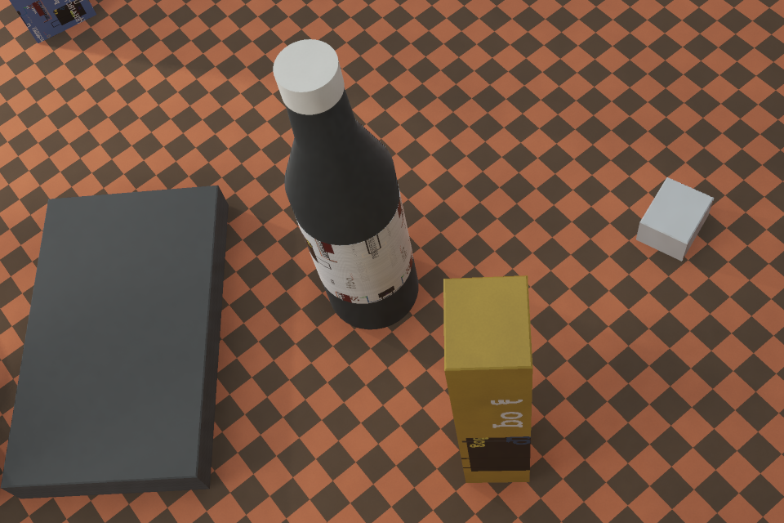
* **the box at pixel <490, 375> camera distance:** 42.1 cm
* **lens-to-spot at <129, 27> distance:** 77.8 cm
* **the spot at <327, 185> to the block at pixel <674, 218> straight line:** 24.4 cm
